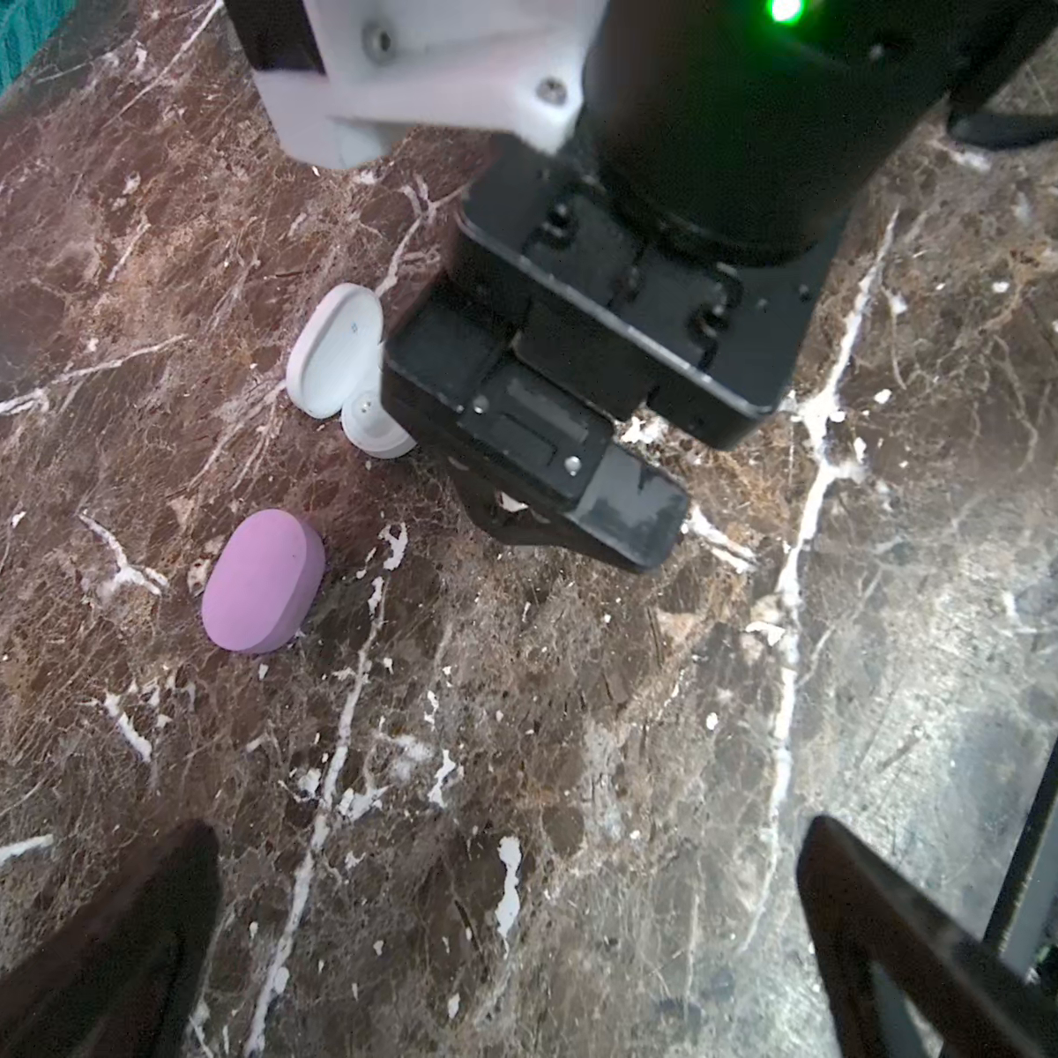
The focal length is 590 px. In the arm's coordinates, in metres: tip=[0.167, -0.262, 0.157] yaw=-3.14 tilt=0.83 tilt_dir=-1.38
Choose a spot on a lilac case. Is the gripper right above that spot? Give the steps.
Lilac case: at (268, 570)
Spot straight below the gripper: (574, 785)
Gap right in the image ≈ -0.125 m
Gap up in the image ≈ 0.080 m
Image right, in the arm's axes = (cos(yaw), sin(yaw)) = (cos(-3.14), sin(-3.14)) = (-1.000, -0.002)
Image up, in the arm's axes = (-sin(yaw), cos(yaw)) = (0.002, -1.000)
Move = gap right * image right + gap up * image up = -0.125 * (-1.000, -0.002) + 0.080 * (0.002, -1.000) = (0.125, -0.080) m
Target = tip + move = (0.167, -0.262) + (0.125, -0.080) = (0.292, -0.342) m
Length of the move = sqrt(0.125^2 + (-0.080)^2) = 0.148 m
Lined up (within 0.02 m)? 0.148 >= 0.02, so no
